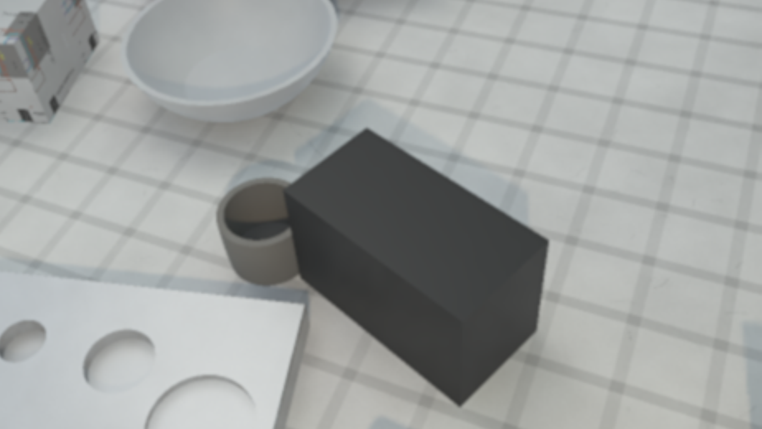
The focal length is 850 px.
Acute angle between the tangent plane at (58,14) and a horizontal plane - 90 degrees
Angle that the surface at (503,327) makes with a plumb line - 0 degrees
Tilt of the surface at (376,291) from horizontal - 90 degrees
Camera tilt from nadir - 41 degrees
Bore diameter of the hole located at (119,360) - 1.1 inches
